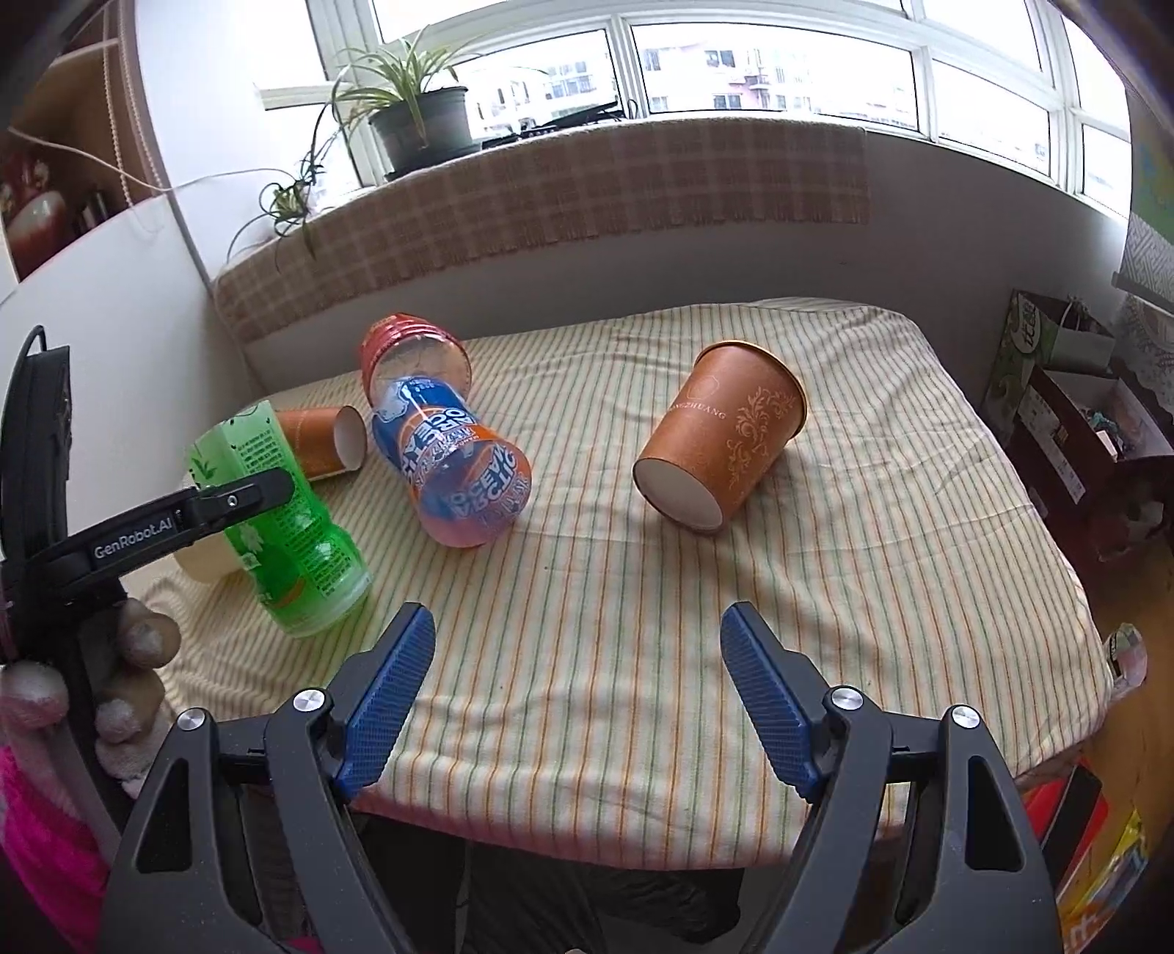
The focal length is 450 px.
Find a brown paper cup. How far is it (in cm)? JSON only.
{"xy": [739, 405], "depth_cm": 20.3}
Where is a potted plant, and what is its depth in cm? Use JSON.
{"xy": [422, 124], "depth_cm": 43.1}
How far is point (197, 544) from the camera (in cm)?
23.4
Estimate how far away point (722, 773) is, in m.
0.142
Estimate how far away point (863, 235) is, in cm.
39.8
